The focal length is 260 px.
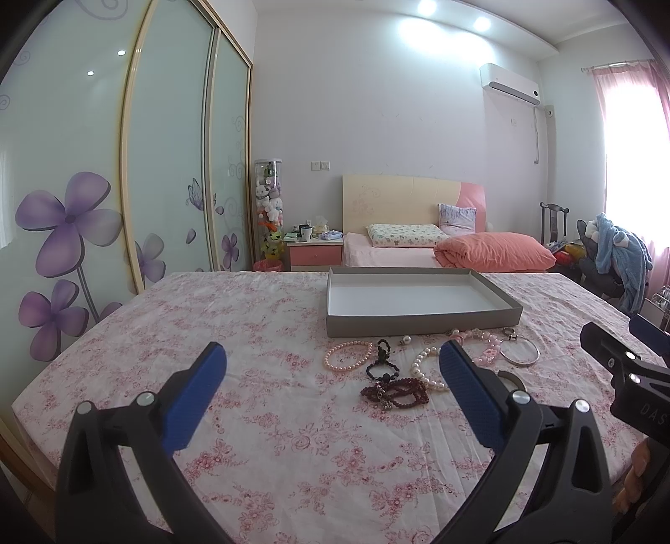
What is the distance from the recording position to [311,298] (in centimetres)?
47.8

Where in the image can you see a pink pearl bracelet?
[348, 355]

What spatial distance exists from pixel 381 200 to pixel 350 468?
230.5cm

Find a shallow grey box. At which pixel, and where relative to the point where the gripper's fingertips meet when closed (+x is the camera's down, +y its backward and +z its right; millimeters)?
(421, 324), offset (38, -212, 123)

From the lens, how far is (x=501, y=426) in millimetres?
55

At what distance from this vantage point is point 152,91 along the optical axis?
0.73 m

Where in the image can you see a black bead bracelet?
(382, 368)

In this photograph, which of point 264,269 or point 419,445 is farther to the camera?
point 264,269

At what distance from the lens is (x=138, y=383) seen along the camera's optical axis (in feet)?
0.74

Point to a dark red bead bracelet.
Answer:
[396, 392]

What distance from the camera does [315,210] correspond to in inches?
93.28

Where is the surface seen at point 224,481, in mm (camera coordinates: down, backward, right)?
(166, -141, -87)

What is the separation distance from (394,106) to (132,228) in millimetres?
2356

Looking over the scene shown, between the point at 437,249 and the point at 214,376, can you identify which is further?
the point at 437,249

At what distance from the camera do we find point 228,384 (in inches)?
9.97

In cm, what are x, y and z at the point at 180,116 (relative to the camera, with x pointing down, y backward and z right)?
(-86.1, -102.8, -84.3)

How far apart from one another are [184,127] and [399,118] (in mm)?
1895

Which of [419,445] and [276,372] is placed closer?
[419,445]

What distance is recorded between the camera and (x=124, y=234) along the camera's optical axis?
28.35 inches

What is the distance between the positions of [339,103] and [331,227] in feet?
4.00

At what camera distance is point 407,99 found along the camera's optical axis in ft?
6.63
